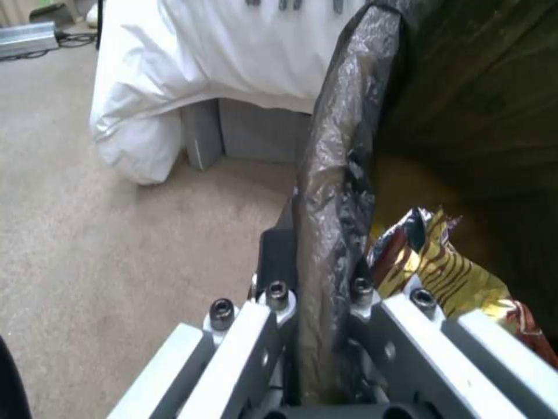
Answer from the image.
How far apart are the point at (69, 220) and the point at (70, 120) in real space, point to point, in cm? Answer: It comes to 40.8 centimeters.
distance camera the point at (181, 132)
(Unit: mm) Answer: It's 807 millimeters away.
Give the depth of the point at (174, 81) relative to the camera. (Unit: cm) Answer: Somewhere near 66.0 centimeters.
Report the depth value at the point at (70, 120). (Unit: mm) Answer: Roughly 1001 millimeters from the viewpoint.
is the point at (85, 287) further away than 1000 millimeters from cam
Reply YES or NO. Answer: NO
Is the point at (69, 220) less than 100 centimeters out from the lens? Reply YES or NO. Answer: YES
